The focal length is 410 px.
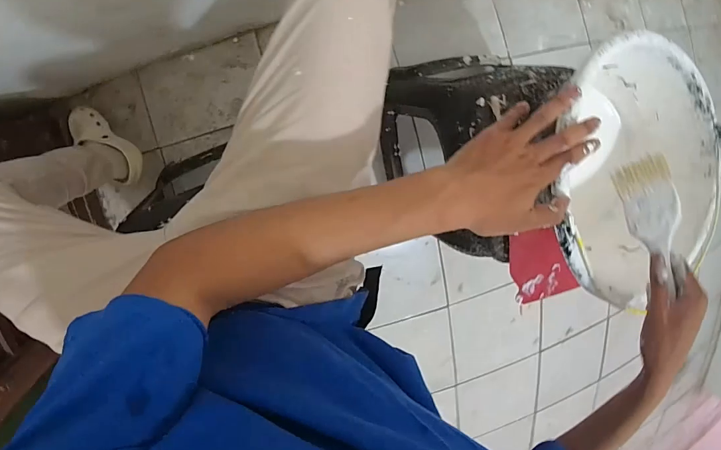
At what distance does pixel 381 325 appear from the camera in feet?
3.76

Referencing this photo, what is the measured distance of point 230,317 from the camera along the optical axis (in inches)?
13.81

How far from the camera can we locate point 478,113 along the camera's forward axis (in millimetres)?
526

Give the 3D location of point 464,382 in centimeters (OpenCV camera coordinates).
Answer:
(35.5, 51.2, 123.6)

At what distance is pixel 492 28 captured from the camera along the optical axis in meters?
0.94

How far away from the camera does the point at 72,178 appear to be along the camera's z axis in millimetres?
595

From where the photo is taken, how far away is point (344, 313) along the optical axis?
447mm

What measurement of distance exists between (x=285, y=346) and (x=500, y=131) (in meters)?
0.27

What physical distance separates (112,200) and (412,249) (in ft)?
2.68

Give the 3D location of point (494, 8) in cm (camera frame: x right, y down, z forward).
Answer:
(37.6, -54.9, 92.2)

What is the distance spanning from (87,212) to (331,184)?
780 millimetres

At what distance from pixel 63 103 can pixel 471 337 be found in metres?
1.31

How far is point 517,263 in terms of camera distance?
0.58m

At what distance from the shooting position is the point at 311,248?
293 millimetres

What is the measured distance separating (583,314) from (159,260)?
4.544 ft

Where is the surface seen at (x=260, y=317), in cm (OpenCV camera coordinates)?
(-9.2, 8.8, 37.1)

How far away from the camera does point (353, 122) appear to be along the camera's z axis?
37.3 centimetres

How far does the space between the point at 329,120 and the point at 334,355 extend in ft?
0.70
